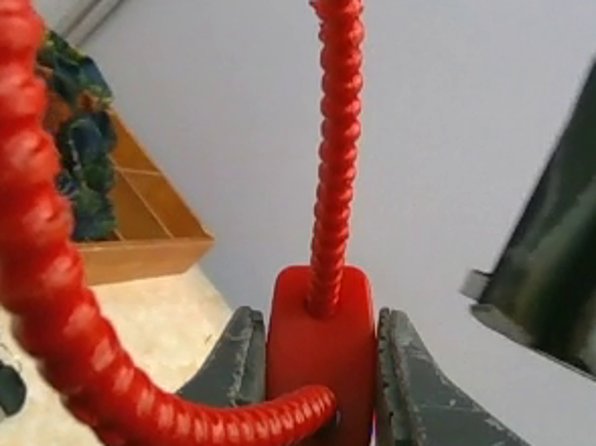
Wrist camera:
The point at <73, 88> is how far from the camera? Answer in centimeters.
70.4 cm

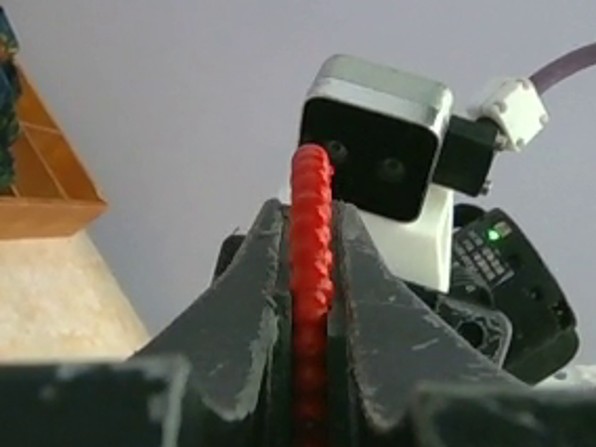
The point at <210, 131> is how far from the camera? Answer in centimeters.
87.9 cm

